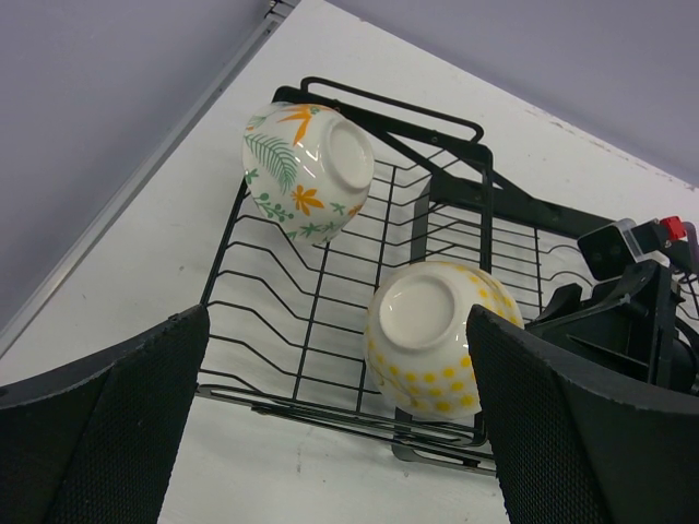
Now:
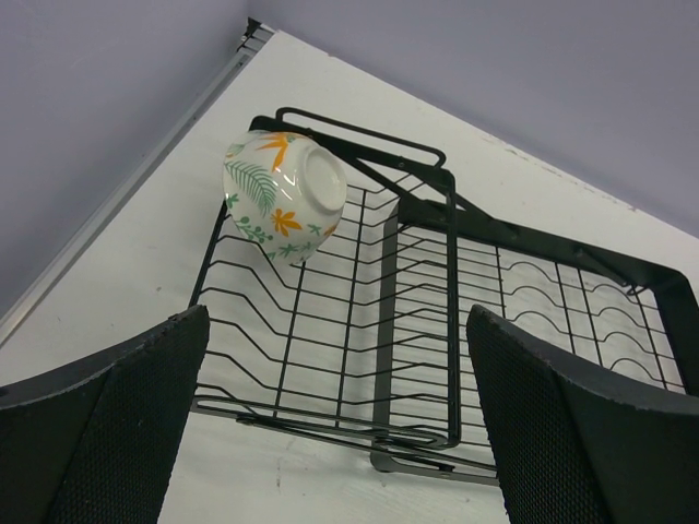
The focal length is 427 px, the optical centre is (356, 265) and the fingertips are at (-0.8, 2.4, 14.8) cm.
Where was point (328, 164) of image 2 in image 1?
[354, 138]
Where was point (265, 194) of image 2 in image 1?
[286, 170]
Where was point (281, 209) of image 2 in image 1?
[302, 185]
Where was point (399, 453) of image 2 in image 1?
[421, 447]
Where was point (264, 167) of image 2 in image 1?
[285, 141]
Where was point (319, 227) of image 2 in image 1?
[343, 206]
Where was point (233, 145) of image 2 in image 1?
[254, 117]
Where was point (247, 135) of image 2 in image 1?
[270, 107]
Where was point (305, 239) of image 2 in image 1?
[327, 219]
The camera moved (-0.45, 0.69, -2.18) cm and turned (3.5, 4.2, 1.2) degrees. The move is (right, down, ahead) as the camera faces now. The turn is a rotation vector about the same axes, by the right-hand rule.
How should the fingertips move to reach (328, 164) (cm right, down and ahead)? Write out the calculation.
In image 1: (354, 138)
Lens distortion: small
Without the rotation = (354, 138) rotated by (-3.5, -4.2, -1.2) degrees = (321, 166)
Parallax in x = 321 - 328 = -7 px, too small to triangulate
Estimated depth ≈ 34.9 cm
Right of the camera = (x - centre x) · depth / focal length = (328 - 356) · 34.9 / 427 = -2.3 cm
Down from the camera = (y - centre y) · depth / focal length = (164 - 265) · 34.9 / 427 = -8.3 cm
From the fingertips = (right, down, depth) - fingertips = (-2.3, -8.3, 34.9) - (-0.8, 2.4, 14.8) = (-1.5, -10.7, 20.1) cm
Would closing now pinch that exact spot? no
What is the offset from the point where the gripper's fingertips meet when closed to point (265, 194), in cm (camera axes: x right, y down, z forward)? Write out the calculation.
In image 1: (286, 170)
Lens distortion: small, but the shift is too small to rely on once the turn is undone
Estimated depth ≈ 31.1 cm
Right of the camera = (x - centre x) · depth / focal length = (265 - 356) · 31.1 / 427 = -6.6 cm
Down from the camera = (y - centre y) · depth / focal length = (194 - 265) · 31.1 / 427 = -5.2 cm
From the fingertips = (right, down, depth) - fingertips = (-6.6, -5.2, 31.1) - (-0.8, 2.4, 14.8) = (-5.8, -7.6, 16.3) cm
Would closing now pinch that exact spot? no
